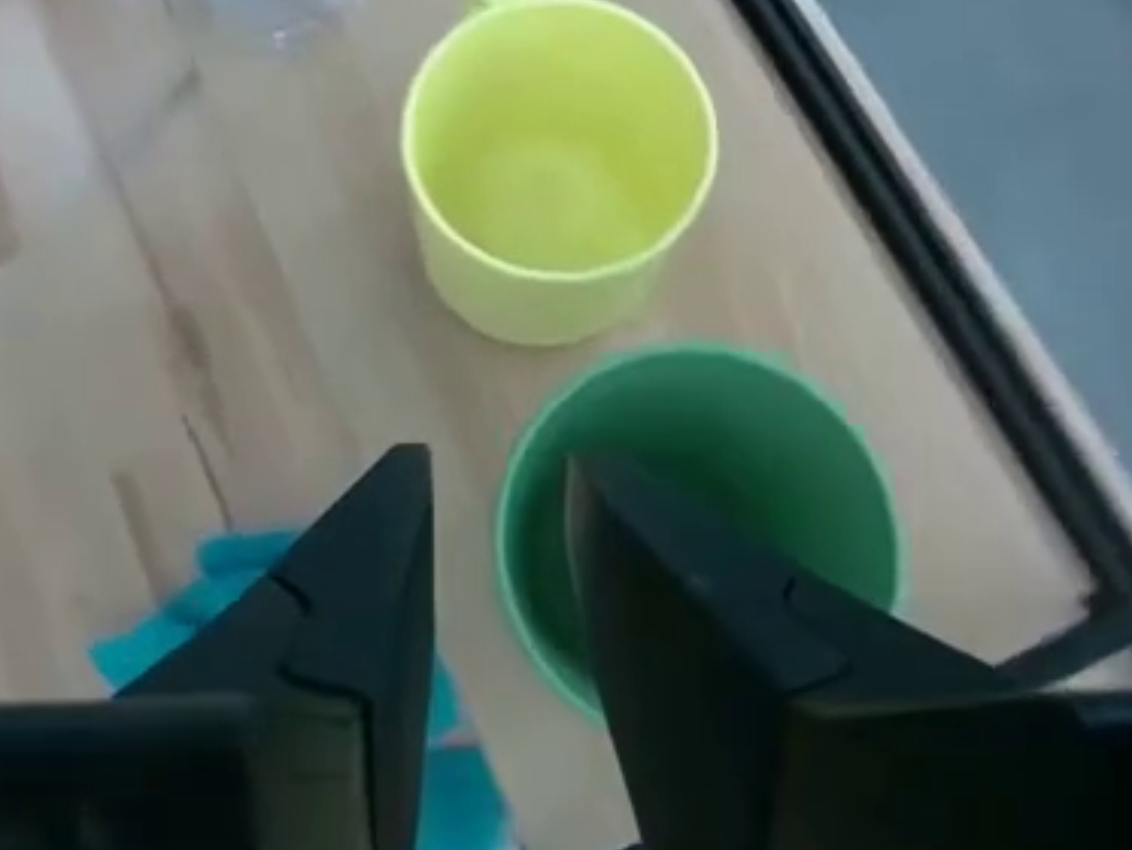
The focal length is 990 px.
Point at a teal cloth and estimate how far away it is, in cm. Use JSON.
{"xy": [471, 818], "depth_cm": 41.8}
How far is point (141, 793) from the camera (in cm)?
3.5
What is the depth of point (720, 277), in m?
0.349
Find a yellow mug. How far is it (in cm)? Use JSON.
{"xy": [559, 129], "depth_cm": 31.7}
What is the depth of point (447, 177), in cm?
31.7
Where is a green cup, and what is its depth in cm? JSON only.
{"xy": [693, 408], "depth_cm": 23.4}
